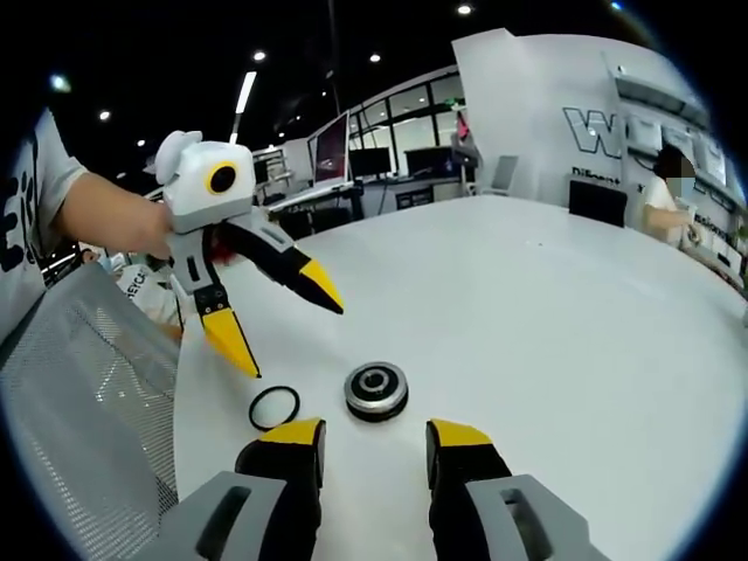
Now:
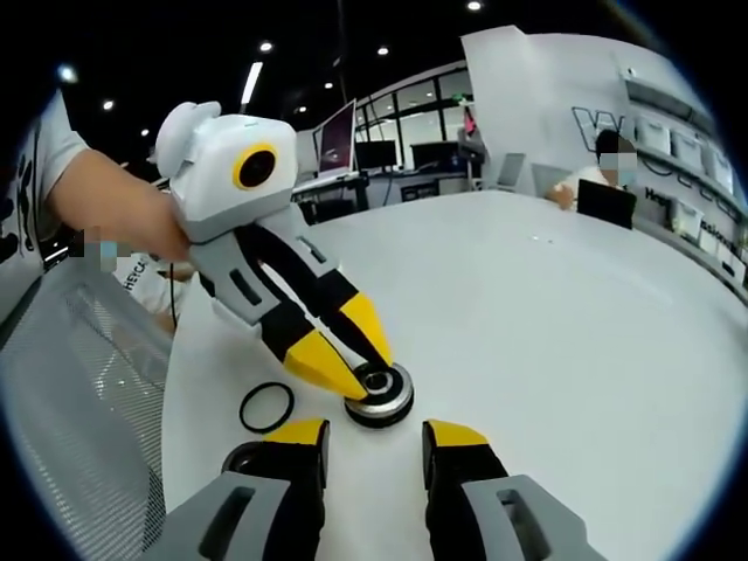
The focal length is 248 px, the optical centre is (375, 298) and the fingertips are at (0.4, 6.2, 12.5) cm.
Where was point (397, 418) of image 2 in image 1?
[394, 413]
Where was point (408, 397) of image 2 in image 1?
[403, 394]
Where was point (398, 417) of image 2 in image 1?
[395, 411]
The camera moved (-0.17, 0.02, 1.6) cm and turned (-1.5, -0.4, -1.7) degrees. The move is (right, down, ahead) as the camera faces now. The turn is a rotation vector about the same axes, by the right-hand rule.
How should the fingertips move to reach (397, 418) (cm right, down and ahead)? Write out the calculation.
Same point in image 1: (394, 413)
Lens distortion: too large to triangulate
Estimated depth ≈ 13.1 cm
Right of the camera ≈ 1.3 cm
Down from the camera ≈ 6.9 cm
From the fingertips = (right, down, depth) - fingertips = (1.3, 6.9, 13.1) - (0.4, 6.2, 12.5) = (0.9, 0.7, 0.6) cm
Between the fingers? maybe
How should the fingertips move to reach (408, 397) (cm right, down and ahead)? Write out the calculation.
Same point in image 1: (403, 394)
Lens distortion: small
Corrected for the turn = (403, 394) rotated by (1.5, 0.4, 1.7) degrees = (402, 387)
Disparity in y = 387 - 397 = -10 px
Pixels from centre = 387 - 298 = 89 px
Depth = (focal length * move down - pixels from centre * move ahead) / disparity = (248 * 0.02 - 89 * 1.6) / (-10) = (4.96 - 142.4) / (-10) = -137.44 / (-10) = 13.7 cm
Right of the camera ≈ 1.9 cm
Down from the camera ≈ 5.8 cm
From the fingertips = (right, down, depth) - fingertips = (1.9, 5.8, 13.7) - (0.4, 6.2, 12.5) = (1.5, -0.4, 1.2) cm
Between the fingers? maybe
